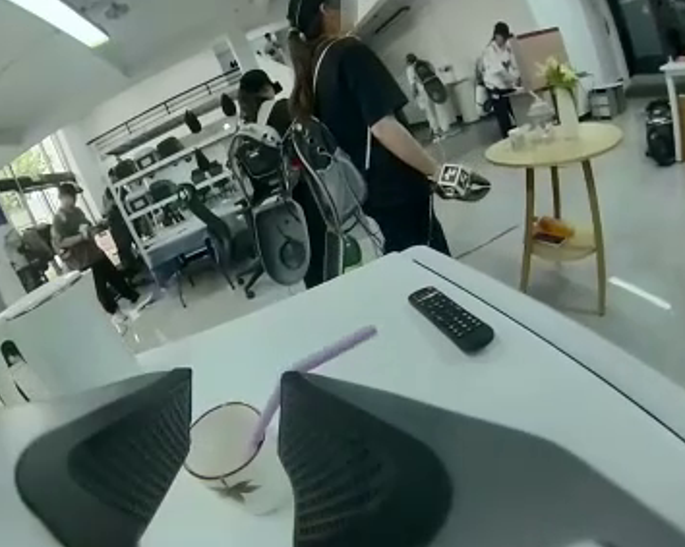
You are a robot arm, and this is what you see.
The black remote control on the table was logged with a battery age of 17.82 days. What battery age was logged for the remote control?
The logged battery age was 17.82 days.
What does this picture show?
A gripper's two dark jaws are around a cup with a purple straw on a white table, with several people standing in a large room behind it.
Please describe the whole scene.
In the foreground, two dark gripper jaws are on either side of a clear cup with a purple straw, and a black remote control lies on the same white table. Behind it, several people, some wearing backpack-like gear, stand around a bright indoor space with shelves and chairs. A round wooden table on the right holds a vase of flowers and other items.
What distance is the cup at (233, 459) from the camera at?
From the viewpoint of this photo, the cup at (233, 459) is 0.21 m away.
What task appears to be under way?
The gripper seems to be grasping or releasing a cup on the table.
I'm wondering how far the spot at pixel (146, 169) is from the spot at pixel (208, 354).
distance from the spot at pixel (208, 354) to the spot at pixel (146, 169) is roughly 3.22 m
